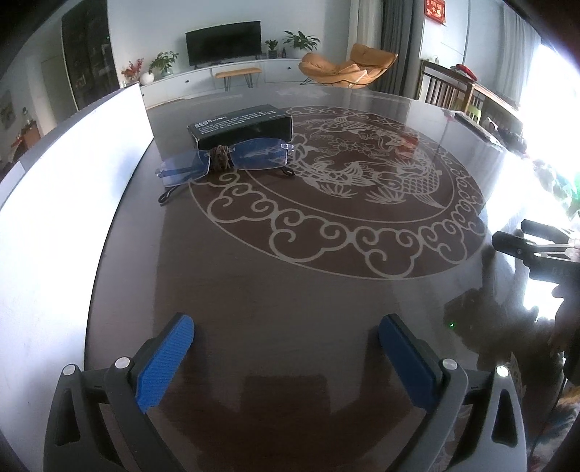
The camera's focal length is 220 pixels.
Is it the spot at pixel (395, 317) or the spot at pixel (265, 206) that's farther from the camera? The spot at pixel (265, 206).
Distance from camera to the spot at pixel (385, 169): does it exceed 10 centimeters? Yes.
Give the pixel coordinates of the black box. (241, 125)
